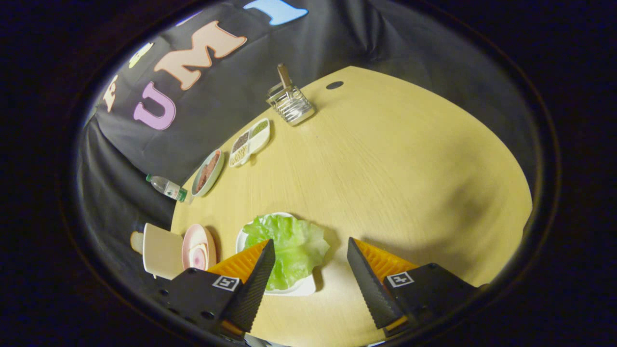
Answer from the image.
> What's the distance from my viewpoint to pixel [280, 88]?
33.9 cm
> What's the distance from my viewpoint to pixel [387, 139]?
21.8 cm
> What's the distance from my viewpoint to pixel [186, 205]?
53.7 cm
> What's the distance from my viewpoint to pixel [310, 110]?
34.5 cm
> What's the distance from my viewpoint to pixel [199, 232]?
32.2 cm
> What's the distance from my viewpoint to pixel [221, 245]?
28.1 cm
